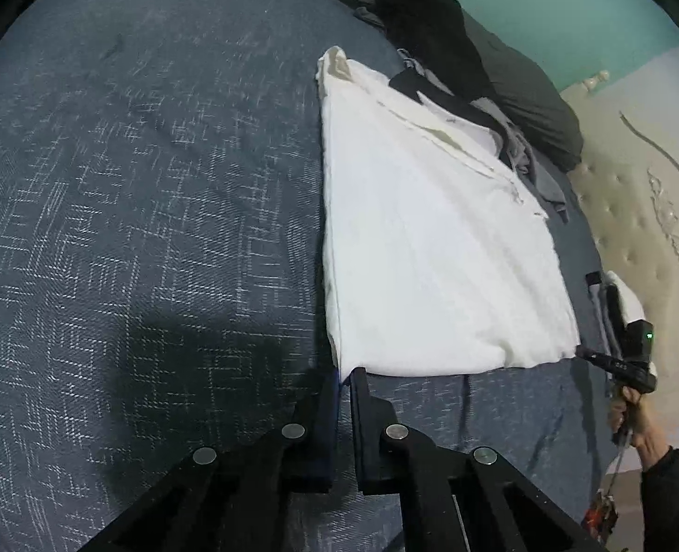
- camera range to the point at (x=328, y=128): 19.4 cm
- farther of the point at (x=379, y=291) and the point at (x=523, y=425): the point at (x=523, y=425)
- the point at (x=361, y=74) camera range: 24.2 cm
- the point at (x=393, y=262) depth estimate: 17.9 cm
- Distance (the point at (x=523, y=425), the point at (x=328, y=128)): 33.8 cm
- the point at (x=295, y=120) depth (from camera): 19.1 cm
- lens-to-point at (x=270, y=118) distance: 17.9 cm
